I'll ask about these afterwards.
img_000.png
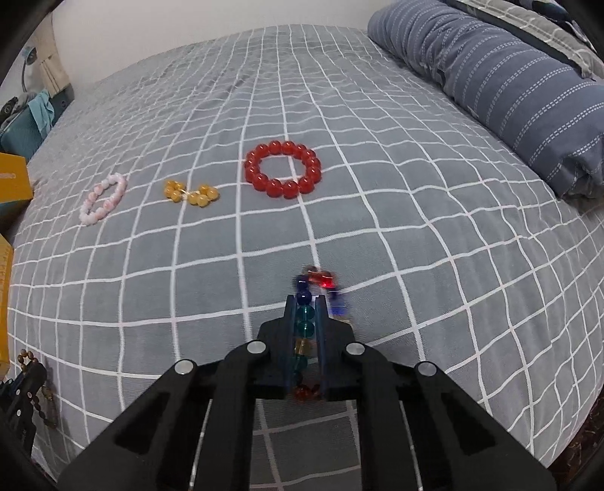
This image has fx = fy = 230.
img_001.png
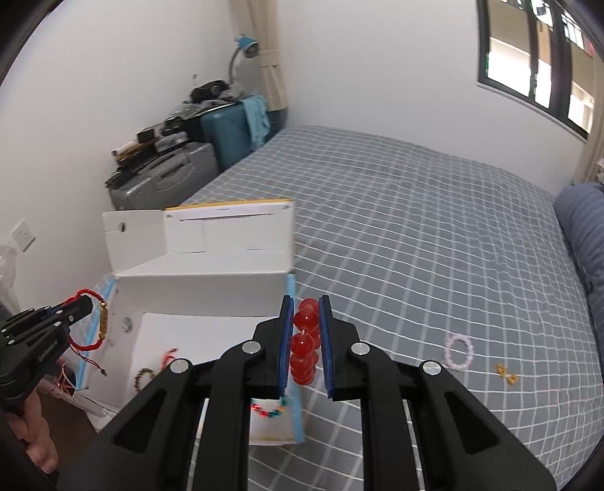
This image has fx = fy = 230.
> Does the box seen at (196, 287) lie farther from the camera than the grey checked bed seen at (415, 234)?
no
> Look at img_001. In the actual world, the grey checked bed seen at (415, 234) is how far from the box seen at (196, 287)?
540 mm or so.
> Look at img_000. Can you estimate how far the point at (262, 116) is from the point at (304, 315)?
I'd say 272 mm.
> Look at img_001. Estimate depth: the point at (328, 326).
About 95 mm from the camera.
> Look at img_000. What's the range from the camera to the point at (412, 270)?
The camera is 146 mm from the point at (412, 270).
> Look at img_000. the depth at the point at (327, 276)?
It's about 141 mm away.
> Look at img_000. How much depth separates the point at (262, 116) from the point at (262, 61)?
Just about 208 mm.
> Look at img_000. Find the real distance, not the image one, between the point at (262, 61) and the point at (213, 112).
Just about 354 mm.
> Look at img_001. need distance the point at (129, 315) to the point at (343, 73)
Roughly 1233 mm in a straight line.
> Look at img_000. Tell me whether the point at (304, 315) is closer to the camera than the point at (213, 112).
yes
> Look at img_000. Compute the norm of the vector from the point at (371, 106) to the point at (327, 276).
About 293 mm, straight-line.
